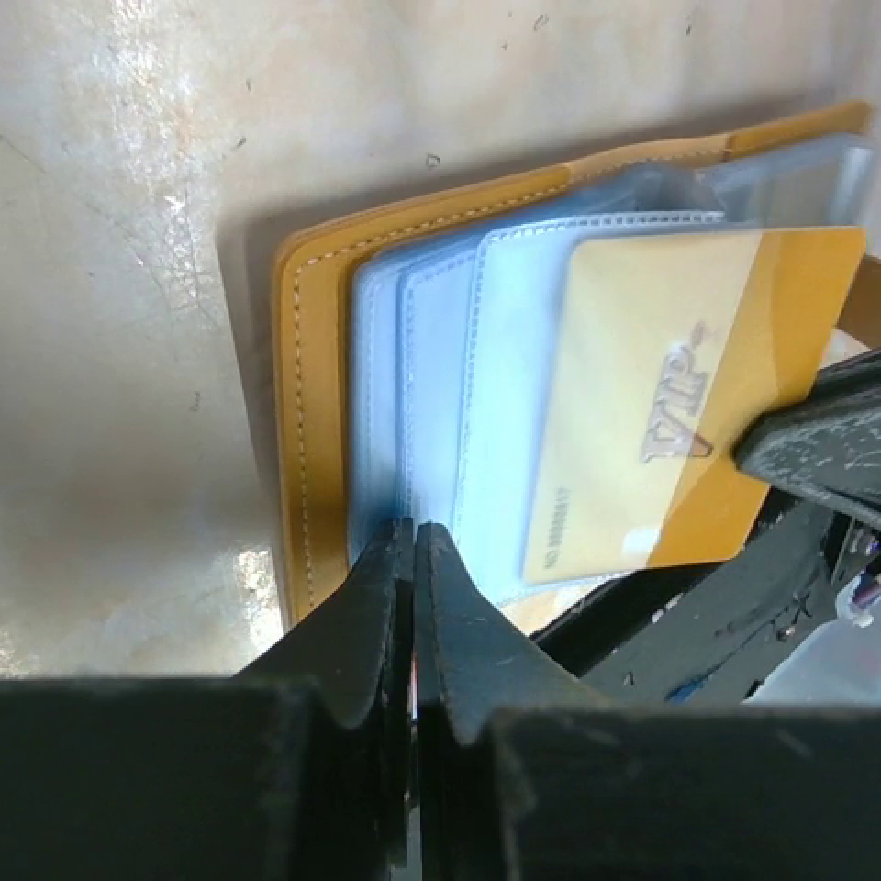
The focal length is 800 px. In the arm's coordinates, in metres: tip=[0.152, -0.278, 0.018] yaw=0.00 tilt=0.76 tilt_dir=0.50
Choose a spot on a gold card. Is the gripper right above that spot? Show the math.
Gold card: at (702, 311)
Spot straight below the gripper: (382, 523)
Gap right in the picture: about 0.049 m
Gap up in the picture: about 0.041 m
Picture right, in the arm's axes = (cos(yaw), sin(yaw)) = (cos(0.00), sin(0.00)) = (1.000, 0.000)
Picture up, in the arm's axes = (-sin(yaw), cos(yaw)) = (0.000, 1.000)
Move = gap right * picture right + gap up * picture up = 0.049 * (1.000, 0.000) + 0.041 * (0.000, 1.000) = (0.049, 0.041) m
Target = tip + move = (0.152, -0.278) + (0.049, 0.041) = (0.201, -0.237) m
Length of the move = sqrt(0.049^2 + 0.041^2) = 0.064 m
Lined up (within 0.02 m)? 0.064 >= 0.02, so no
